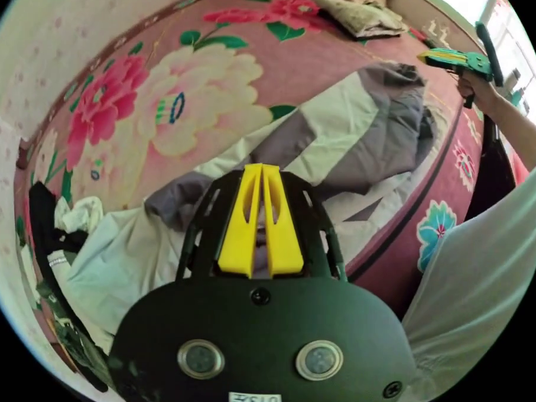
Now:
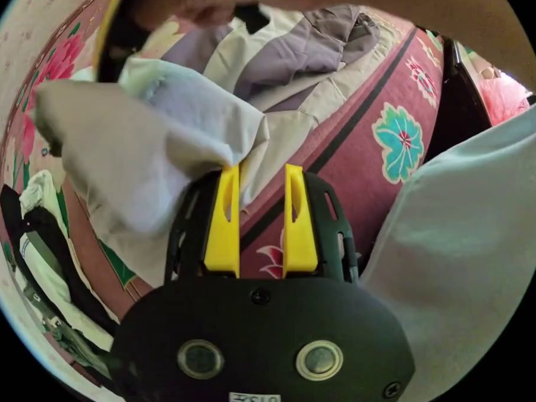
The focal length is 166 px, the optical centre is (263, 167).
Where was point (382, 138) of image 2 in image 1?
[423, 235]
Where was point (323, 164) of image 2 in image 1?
[373, 262]
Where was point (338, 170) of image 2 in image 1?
[384, 265]
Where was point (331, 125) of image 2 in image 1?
[386, 229]
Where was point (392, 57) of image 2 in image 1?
[443, 147]
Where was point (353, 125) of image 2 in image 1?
[402, 227]
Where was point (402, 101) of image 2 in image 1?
[444, 195]
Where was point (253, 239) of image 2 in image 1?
hidden
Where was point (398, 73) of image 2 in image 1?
[446, 165]
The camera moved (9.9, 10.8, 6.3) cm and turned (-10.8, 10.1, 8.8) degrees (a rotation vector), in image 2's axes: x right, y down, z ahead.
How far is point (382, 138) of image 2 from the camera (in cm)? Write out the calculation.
Same point in image 1: (423, 235)
Lens distortion: too large to triangulate
Depth by eye ≈ 28.7 cm
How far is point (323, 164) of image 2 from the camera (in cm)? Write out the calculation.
Same point in image 1: (373, 262)
Lens distortion: too large to triangulate
Depth by eye ≈ 26.6 cm
